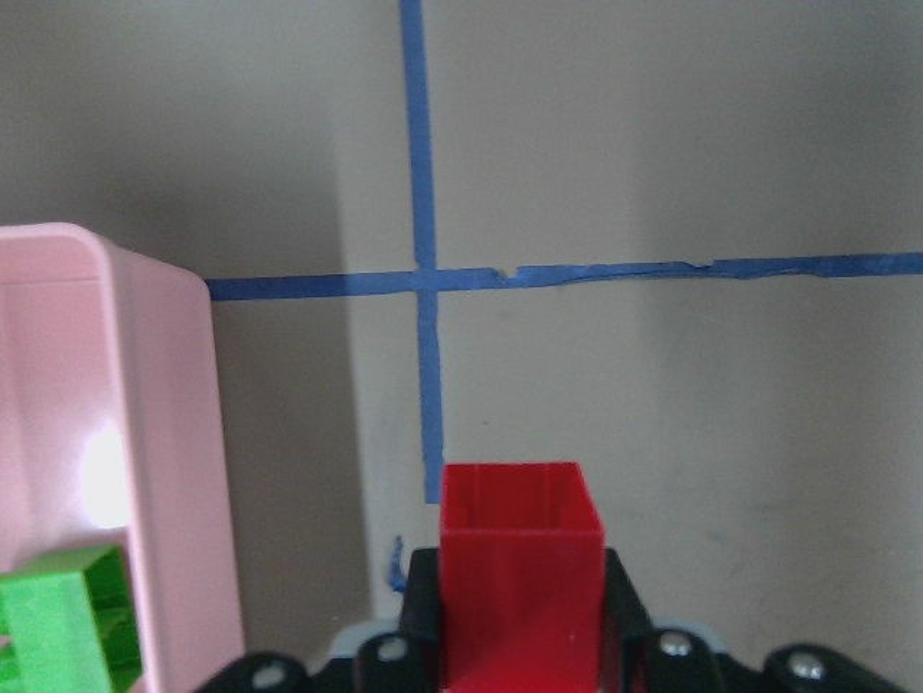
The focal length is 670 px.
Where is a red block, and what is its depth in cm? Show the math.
Location: (521, 533)
Edge pixels: (440, 577), (603, 577)
Span in pixels = 603 - 440 = 163 px
True span ≈ 3.2 cm
Distance = focal length × true span / span in pixels = 670 × 3.2 / 163 = 13.2 cm
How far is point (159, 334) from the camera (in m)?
0.24
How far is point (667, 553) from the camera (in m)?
0.31
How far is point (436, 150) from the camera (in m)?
0.30
